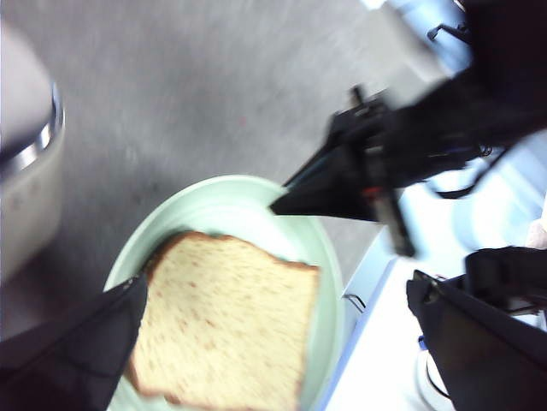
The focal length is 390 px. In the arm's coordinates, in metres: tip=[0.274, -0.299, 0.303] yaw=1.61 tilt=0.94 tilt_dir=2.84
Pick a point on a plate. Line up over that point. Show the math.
Plate: pixel (214, 193)
Where the gripper would land: (187, 347)
Gap right in the picture ≈ 0.003 m
Gap up in the picture ≈ 0.101 m
Picture right, in the arm's axes = (cos(yaw), sin(yaw)) = (cos(1.61), sin(1.61)) = (-0.039, 0.999)
Picture up, in the arm's axes = (-sin(yaw), cos(yaw)) = (-0.999, -0.039)
Move = gap right × picture right + gap up × picture up = 0.003 × (-0.039, 0.999) + 0.101 × (-0.999, -0.039) = (-0.101, -0.001) m
New position = tip + move = (0.274, -0.299) + (-0.101, -0.001) = (0.173, -0.300) m
Distance to move = √((-0.101)² + (-0.001)²) = 0.101 m
Lined up to begin with (within 0.02 m)? 0.101 ≥ 0.02, so no
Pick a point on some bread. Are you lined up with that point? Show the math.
Bread: pixel (226, 325)
Where the gripper would land: (187, 347)
Gap right in the picture ≈ 0.025 m
Gap up in the picture ≈ 0.015 m
Picture right, in the arm's axes = (cos(yaw), sin(yaw)) = (cos(1.61), sin(1.61)) = (-0.039, 0.999)
Picture up, in the arm's axes = (-sin(yaw), cos(yaw)) = (-0.999, -0.039)
Move = gap right × picture right + gap up × picture up = 0.025 × (-0.039, 0.999) + 0.015 × (-0.999, -0.039) = (-0.016, 0.024) m
New position = tip + move = (0.274, -0.299) + (-0.016, 0.024) = (0.258, -0.275) m
Distance to move = √((-0.016)² + 0.024²) = 0.029 m
Lined up (within 0.02 m)? 0.029 ≥ 0.02, so no
